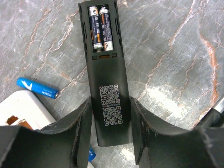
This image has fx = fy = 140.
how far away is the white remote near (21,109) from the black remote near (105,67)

Approximately 3.7 inches

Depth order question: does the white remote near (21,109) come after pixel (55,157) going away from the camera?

Yes

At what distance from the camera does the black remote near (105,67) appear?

Approximately 5.4 inches

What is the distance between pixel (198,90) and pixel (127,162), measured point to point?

Approximately 4.5 inches

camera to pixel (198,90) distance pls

Approximately 6.1 inches

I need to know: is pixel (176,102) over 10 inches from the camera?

No

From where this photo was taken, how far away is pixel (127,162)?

Approximately 6.1 inches

